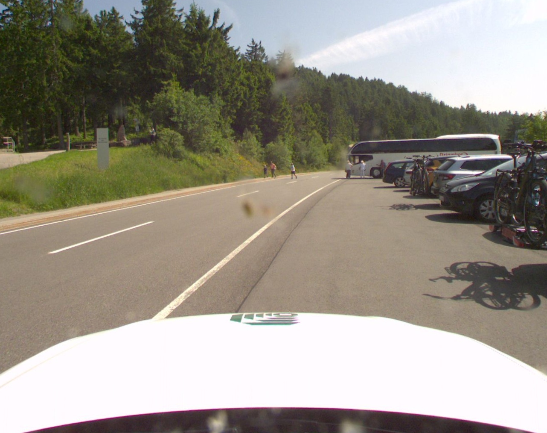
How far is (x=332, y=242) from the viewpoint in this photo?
25.6 ft

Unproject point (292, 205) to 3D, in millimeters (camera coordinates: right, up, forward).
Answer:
(630, 427, 14531)

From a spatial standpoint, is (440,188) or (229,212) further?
(229,212)

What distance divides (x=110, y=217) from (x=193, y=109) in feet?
80.9

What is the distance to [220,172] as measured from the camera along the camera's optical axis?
38306 mm

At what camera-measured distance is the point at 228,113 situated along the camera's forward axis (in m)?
55.7

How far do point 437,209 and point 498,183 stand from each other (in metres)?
6.22

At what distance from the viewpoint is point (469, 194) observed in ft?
32.5

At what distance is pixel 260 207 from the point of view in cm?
1427

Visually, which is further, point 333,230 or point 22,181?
point 22,181

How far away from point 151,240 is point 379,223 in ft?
16.6

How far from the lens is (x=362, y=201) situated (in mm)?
15309

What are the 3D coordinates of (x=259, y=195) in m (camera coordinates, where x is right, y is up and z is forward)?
(-0.71, 1.03, 19.74)

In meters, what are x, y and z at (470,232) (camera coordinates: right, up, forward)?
(3.85, -0.27, 8.41)

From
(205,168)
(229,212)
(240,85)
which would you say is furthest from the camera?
(240,85)

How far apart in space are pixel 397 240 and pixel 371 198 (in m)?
8.98

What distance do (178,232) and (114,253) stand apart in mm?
2176

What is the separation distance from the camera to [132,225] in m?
10.9

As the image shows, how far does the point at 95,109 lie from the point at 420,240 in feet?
165

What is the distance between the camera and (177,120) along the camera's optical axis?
34.5m

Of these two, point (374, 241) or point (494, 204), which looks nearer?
point (494, 204)

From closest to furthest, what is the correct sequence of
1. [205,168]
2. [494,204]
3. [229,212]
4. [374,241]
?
[494,204], [374,241], [229,212], [205,168]

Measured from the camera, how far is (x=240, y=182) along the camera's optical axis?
108 feet
